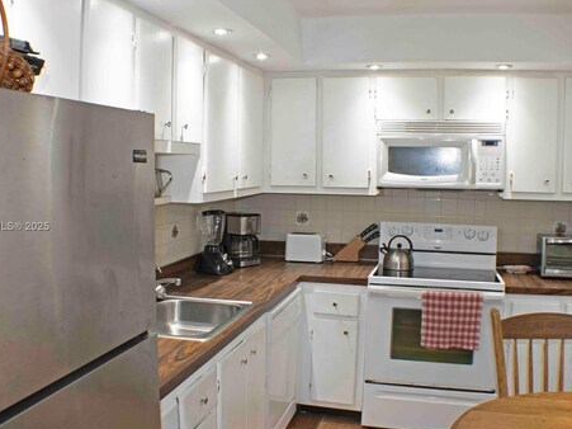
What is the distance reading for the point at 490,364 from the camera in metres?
3.55

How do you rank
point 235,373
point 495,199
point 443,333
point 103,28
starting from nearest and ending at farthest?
point 103,28, point 235,373, point 443,333, point 495,199

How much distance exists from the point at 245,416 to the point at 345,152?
193 centimetres

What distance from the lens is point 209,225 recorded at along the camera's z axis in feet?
12.7

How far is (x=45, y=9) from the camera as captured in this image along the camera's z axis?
74.2 inches

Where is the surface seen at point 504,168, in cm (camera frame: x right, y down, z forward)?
(137, -29, 390)

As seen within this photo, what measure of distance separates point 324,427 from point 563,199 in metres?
2.06

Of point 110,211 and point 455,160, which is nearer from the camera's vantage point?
point 110,211

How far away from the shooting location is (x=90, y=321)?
4.45ft

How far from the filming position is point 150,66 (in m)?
2.58

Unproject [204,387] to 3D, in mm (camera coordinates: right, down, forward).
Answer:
(-300, 640, 2288)

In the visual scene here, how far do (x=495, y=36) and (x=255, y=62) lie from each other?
4.71 ft

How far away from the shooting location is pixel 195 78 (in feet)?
10.1

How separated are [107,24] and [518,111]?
8.71 feet

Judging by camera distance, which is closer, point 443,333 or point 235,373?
point 235,373

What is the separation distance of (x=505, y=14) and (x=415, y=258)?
5.20ft

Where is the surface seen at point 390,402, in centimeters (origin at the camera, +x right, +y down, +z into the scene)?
(63, 114, 372)

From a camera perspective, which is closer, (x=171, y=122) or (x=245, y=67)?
(x=171, y=122)

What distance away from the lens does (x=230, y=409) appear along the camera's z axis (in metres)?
2.59

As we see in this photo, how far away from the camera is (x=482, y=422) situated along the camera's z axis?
1.84m

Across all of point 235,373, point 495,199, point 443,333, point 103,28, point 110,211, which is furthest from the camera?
point 495,199

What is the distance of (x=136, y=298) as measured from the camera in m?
1.57

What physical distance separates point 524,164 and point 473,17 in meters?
0.96
